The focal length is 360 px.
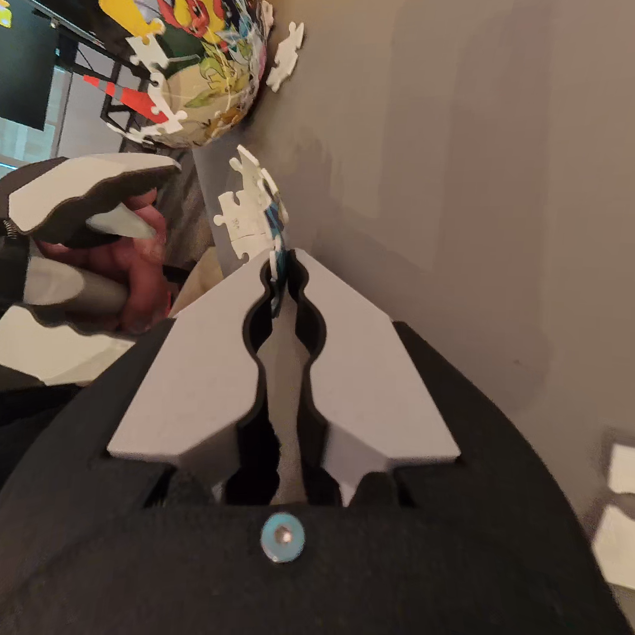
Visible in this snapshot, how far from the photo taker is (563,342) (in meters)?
0.100

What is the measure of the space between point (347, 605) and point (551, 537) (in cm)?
3.3

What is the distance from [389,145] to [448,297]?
2.77 inches

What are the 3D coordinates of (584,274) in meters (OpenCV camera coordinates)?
(0.065, -0.012, 0.097)

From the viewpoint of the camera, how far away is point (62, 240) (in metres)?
0.169

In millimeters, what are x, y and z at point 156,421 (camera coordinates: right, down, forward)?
(-31, 19, 68)

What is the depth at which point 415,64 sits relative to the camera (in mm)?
142

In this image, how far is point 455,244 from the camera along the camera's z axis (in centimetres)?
12.3

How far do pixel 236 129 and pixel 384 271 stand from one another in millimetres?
198

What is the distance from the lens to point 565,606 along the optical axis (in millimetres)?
54

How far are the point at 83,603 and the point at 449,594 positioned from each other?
44mm

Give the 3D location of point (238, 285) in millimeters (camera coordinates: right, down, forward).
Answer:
(-25, -10, 106)

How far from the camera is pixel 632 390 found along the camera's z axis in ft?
0.294

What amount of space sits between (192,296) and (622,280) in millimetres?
269

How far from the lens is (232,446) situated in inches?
2.75

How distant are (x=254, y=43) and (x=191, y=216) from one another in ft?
7.576

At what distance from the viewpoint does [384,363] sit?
8.6 cm

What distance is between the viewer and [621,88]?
0.094 metres
